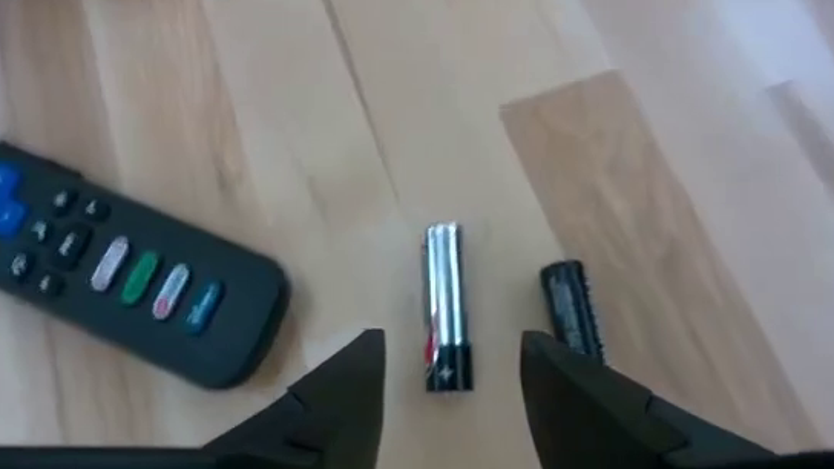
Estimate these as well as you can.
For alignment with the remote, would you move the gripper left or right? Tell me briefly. My answer: left.
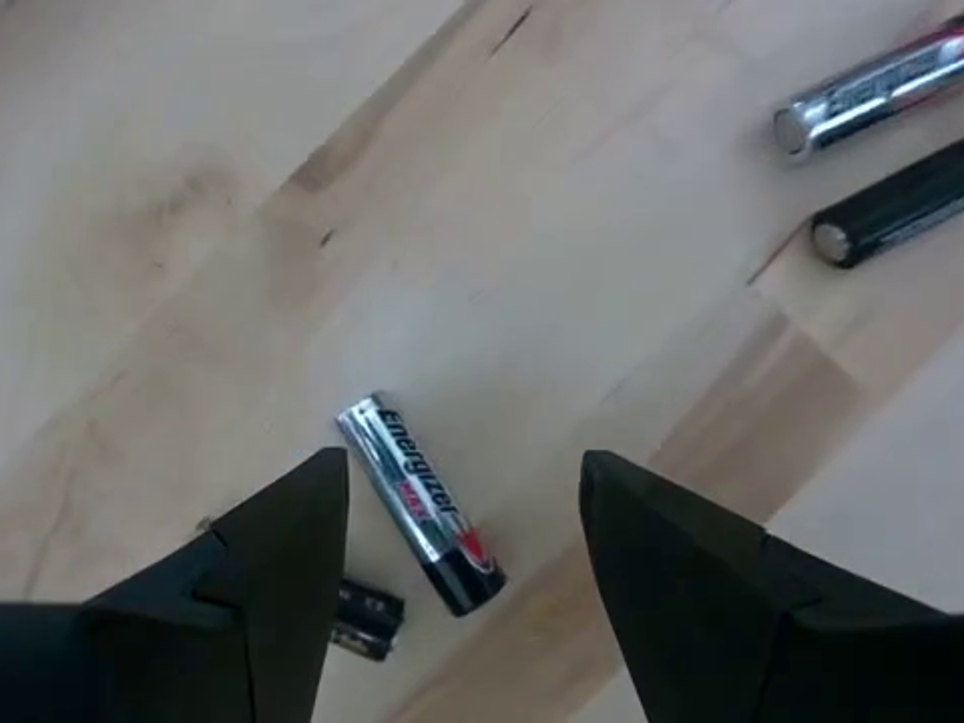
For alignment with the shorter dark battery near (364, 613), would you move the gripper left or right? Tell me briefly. My answer: left.
